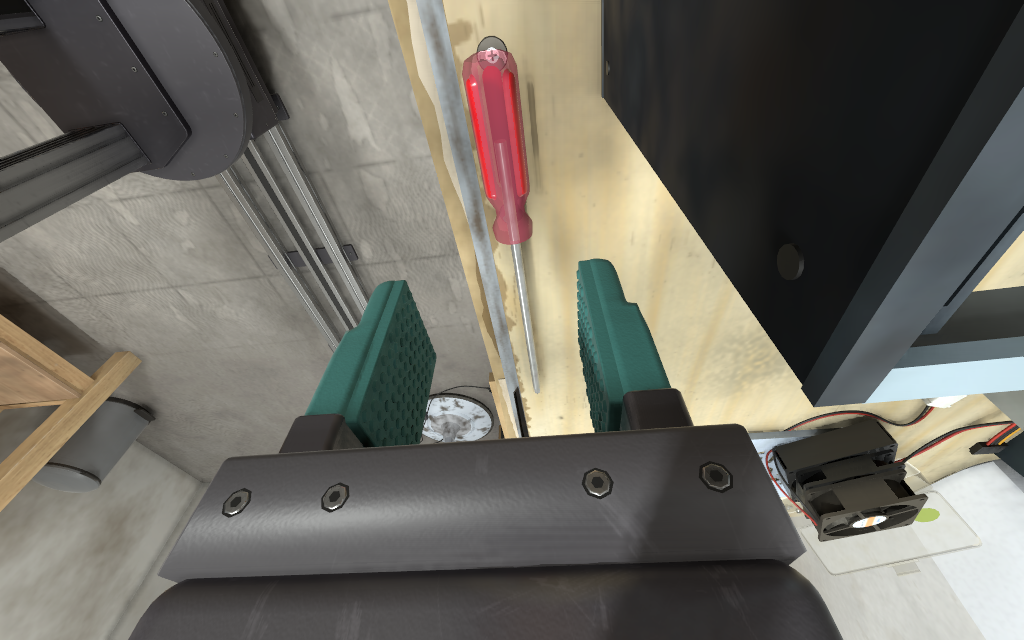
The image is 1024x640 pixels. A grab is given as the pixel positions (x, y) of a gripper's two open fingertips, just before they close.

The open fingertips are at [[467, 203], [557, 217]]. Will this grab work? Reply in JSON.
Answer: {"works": true}

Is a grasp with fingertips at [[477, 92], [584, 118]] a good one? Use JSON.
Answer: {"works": false, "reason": "finger_hits_object"}

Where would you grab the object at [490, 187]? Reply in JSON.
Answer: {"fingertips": [[473, 195], [546, 182]]}

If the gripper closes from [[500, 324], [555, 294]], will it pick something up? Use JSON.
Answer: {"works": true}

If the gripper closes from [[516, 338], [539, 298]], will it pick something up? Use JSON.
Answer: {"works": false, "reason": "slips"}

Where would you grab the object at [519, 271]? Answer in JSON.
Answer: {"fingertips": [[509, 324], [547, 321]]}

